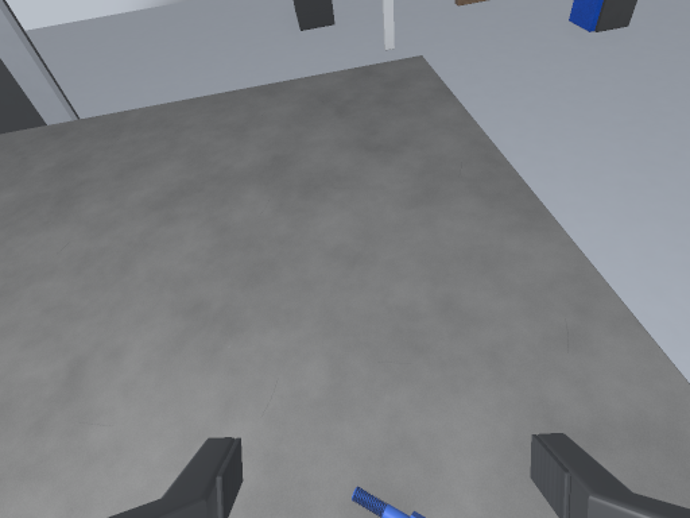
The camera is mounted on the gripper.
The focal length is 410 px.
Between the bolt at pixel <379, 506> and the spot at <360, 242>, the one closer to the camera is the bolt at pixel <379, 506>.
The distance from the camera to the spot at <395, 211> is 15 inches.
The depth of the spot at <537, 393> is 10 inches.
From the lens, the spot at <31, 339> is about 13 inches away.
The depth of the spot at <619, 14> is 85 inches.
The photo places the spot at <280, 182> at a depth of 17 inches.
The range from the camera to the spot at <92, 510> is 9 inches.
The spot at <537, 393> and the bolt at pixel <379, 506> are 5 inches apart.
